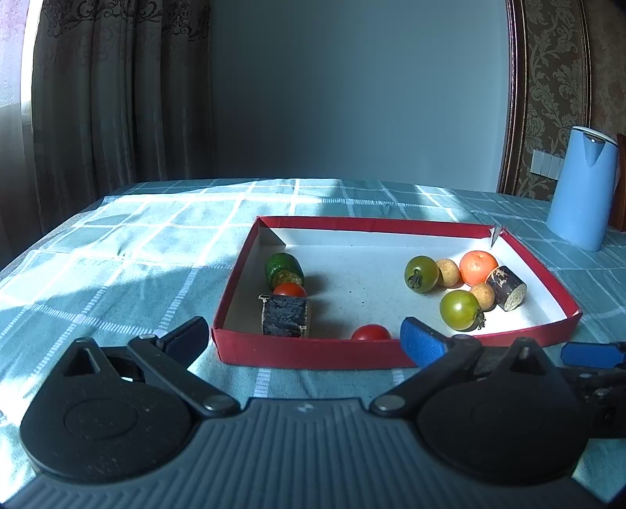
Taking depth into account, the point at <204, 46> and the point at <295, 163> are 69.7 centimeters apart.
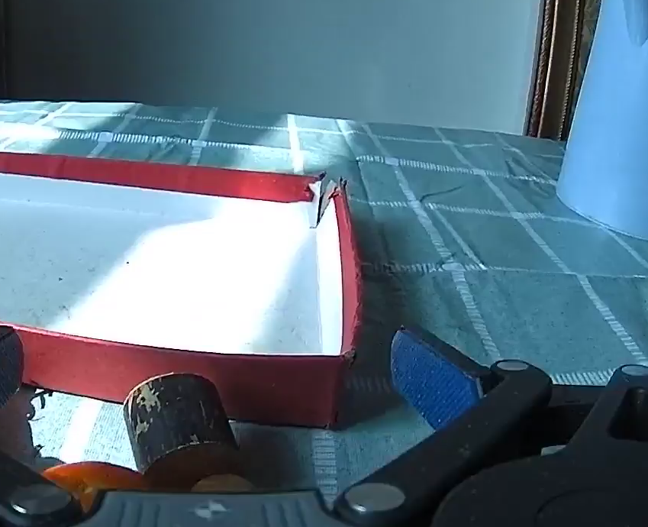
Taking depth into account, the point at <455, 234> and the point at <349, 438> are 21.9 centimeters apart.
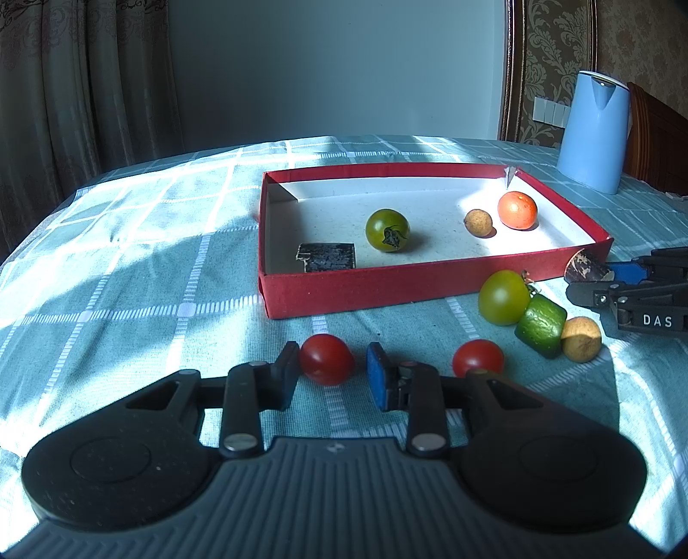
Taking depth into account, the point at <536, 314> and the point at <211, 266> are 23.1 centimeters apart.
